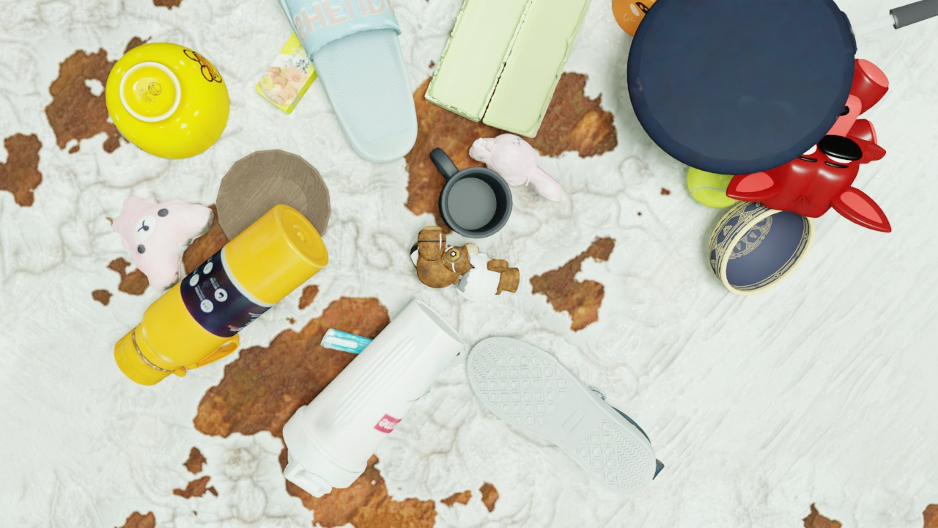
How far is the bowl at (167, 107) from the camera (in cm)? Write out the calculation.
Opposite edges: (105, 99), (229, 99)
Real size parallel to the image plane: about 12.4 cm
Size in the image = 229 - 105 = 124 px
Focal length: about 670 px
Distance = focal length * real size / size in the image = 670 * 12.4 / 124 = 67.0 cm
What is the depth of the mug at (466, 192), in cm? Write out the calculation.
Opposite edges: (434, 149), (498, 231)
Real size parallel to the image plane: about 10.9 cm
Size in the image = sqrt((498 - 434)^2 + (231 - 149)^2) = 104 px
Distance = focal length * real size / size in the image = 670 * 10.9 / 104 = 70.2 cm
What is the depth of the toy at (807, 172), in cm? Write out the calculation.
Opposite edges: (859, 58), (859, 225)
Real size parallel to the image plane: about 16.7 cm
Size in the image = 225 - 58 = 167 px
Distance = focal length * real size / size in the image = 670 * 16.7 / 167 = 67.0 cm
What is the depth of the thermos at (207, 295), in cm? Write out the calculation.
Opposite edges: (128, 377), (314, 226)
Real size parallel to the image plane: about 24.1 cm
Size in the image = sqrt((314 - 128)^2 + (377 - 226)^2) = 240 px
Distance = focal length * real size / size in the image = 670 * 24.1 / 240 = 67.3 cm
